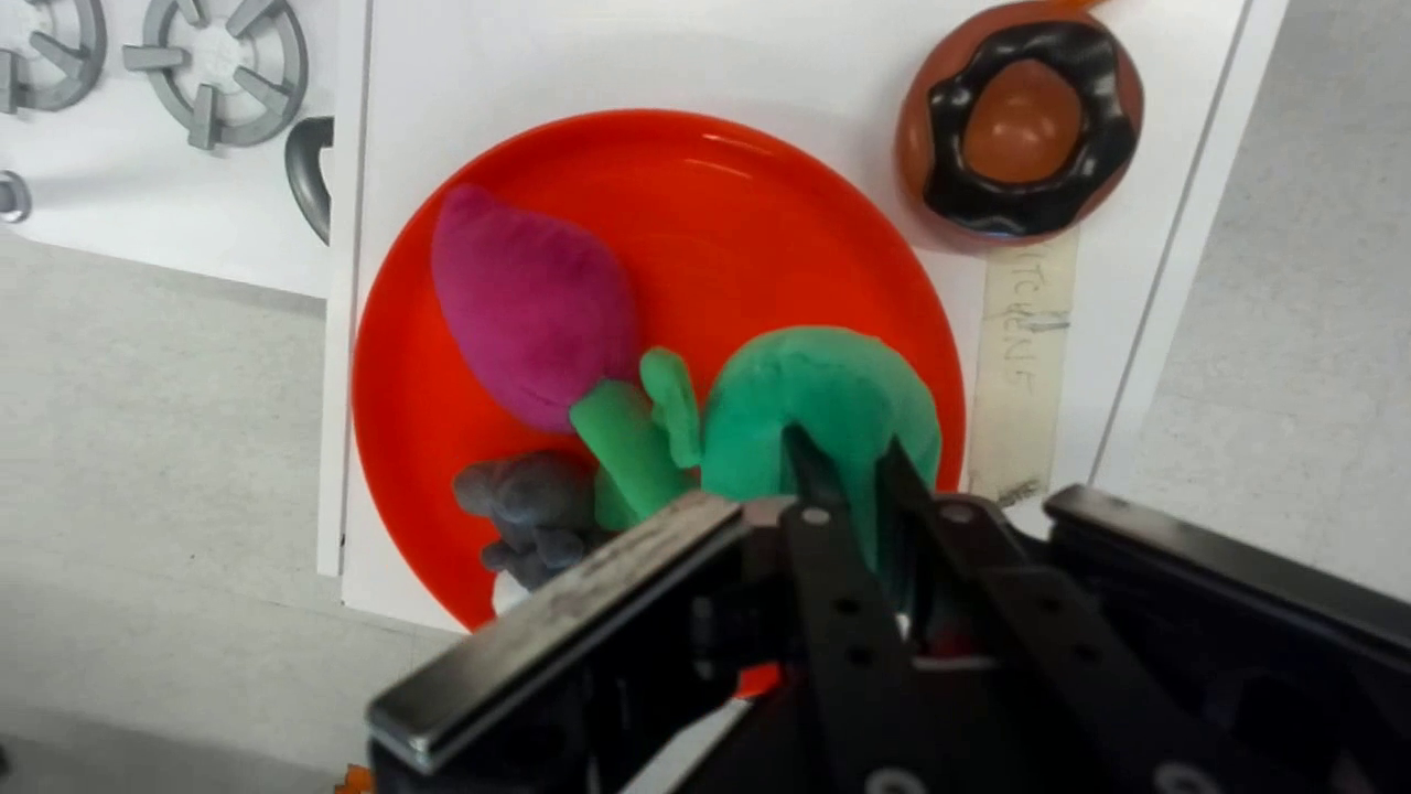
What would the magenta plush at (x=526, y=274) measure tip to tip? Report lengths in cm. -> 6.7 cm.
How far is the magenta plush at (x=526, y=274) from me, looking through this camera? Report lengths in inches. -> 8.3 in.
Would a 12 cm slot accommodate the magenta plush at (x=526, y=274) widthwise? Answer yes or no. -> Yes.
